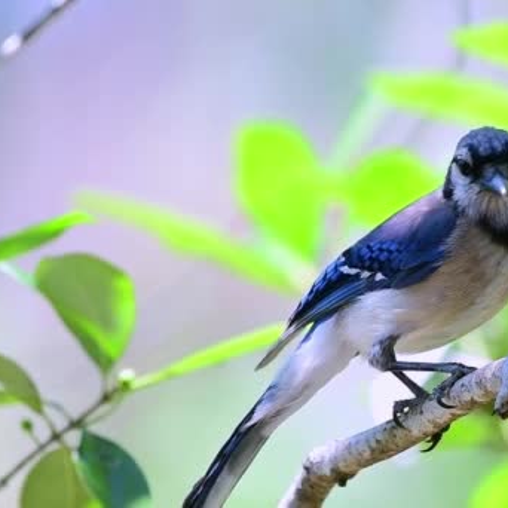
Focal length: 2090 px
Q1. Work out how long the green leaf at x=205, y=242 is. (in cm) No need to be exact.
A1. Around 11cm long.

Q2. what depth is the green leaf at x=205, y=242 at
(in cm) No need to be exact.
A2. 93cm from the camera.

